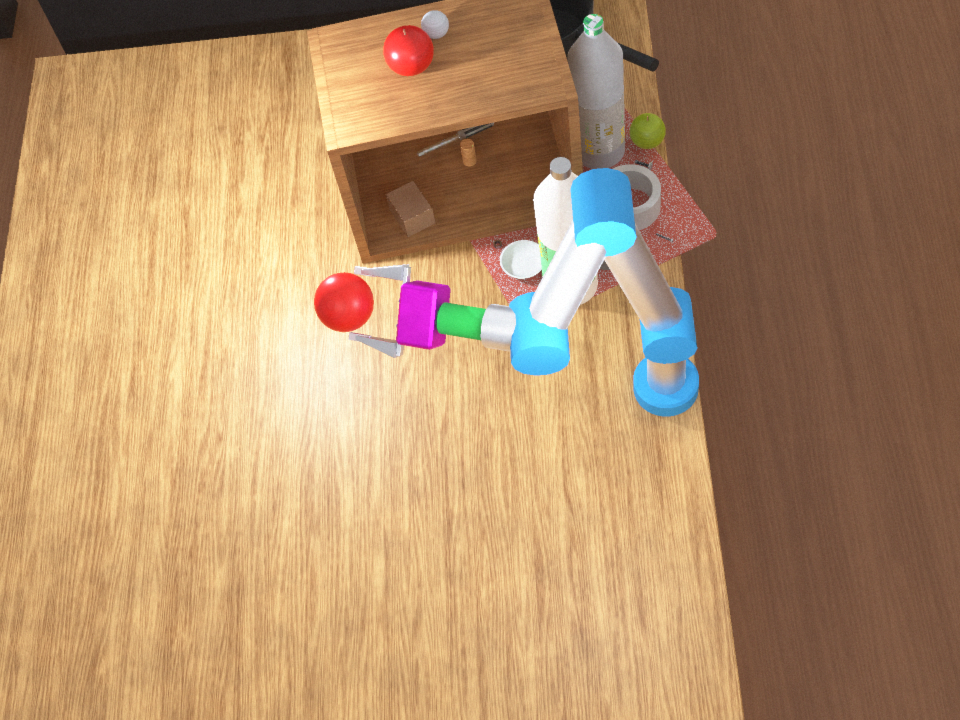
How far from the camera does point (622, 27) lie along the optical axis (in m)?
2.553

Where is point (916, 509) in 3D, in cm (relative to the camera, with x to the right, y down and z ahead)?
(84.9, 29.1, 273.3)

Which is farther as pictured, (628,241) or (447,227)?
(447,227)

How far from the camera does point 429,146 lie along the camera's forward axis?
242.0cm

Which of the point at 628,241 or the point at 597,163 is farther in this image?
the point at 597,163

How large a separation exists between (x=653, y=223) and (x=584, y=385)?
1.062 ft

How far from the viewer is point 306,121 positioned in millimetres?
2519

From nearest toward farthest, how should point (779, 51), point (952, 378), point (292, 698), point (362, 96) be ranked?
point (292, 698), point (362, 96), point (952, 378), point (779, 51)

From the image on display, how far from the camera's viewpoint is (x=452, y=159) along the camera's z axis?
2418 mm

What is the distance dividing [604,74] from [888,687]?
4.064 feet

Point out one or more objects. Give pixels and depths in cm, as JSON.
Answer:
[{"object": "screwdriver", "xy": [455, 137], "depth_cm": 242.5}, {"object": "bowl", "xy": [521, 259], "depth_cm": 231.4}]

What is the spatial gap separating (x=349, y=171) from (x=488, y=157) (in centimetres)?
27.6

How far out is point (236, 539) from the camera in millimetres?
2121

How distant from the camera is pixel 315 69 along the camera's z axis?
2.172 meters

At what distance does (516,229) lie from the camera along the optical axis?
2.347m

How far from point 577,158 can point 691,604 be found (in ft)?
2.345

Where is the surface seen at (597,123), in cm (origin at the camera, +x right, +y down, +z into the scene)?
(19.1, -38.5, 229.0)

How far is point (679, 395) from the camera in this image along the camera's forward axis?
2126mm
